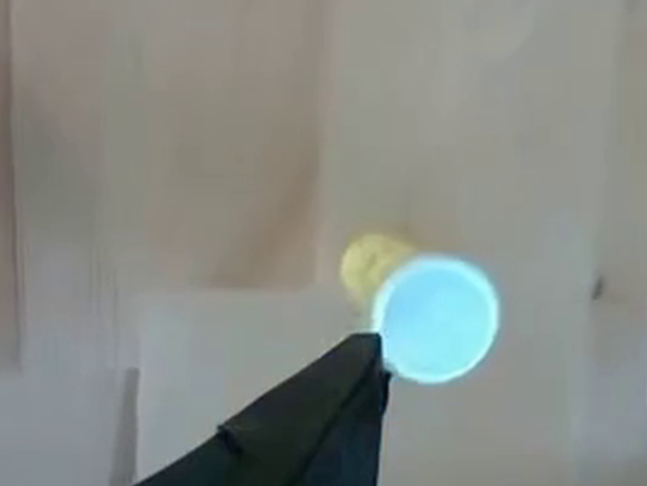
> How far does the camera sit from pixel (112,13)? In inches, please.
Roughly 8 inches.
> So how far is pixel (614,310) from pixel (172,477)? In inches, please.
Roughly 8 inches.
> Tell me the distance from the camera to pixel (71,88). In inches, please.
Roughly 8 inches.
> Camera-to-pixel (435,81) range? In inches, please.
Roughly 9 inches.
> Pixel (194,463) is how far from the camera? In inches, please.
Roughly 3 inches.
> How far does pixel (167,165) lie from the point of view of this shot? In inches, please.
Roughly 8 inches.
